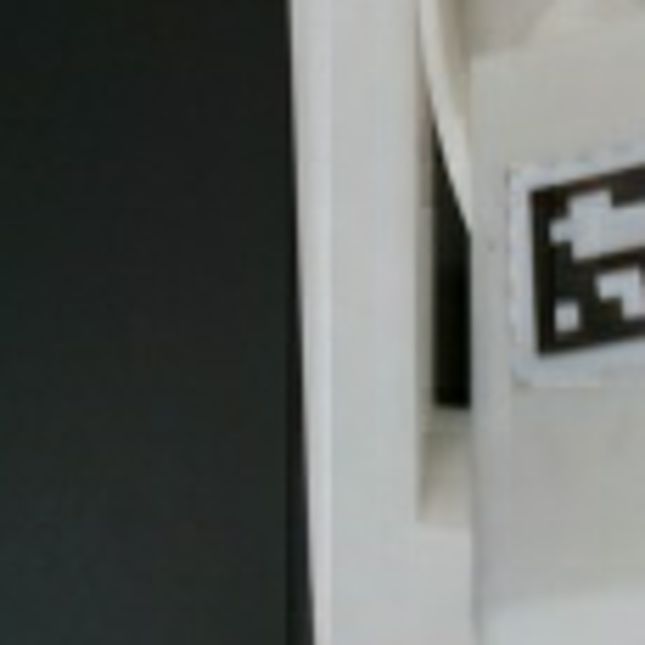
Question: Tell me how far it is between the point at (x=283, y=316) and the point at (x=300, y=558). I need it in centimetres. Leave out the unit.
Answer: 3.2

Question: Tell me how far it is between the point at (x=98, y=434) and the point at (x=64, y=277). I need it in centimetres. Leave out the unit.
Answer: 2.1

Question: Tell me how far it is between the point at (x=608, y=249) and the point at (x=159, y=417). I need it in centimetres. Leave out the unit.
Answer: 11.7

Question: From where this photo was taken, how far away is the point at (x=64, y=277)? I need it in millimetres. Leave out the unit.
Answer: 195

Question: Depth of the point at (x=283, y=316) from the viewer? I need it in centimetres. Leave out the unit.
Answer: 18.6

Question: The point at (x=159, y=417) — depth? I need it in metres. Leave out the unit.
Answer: 0.197

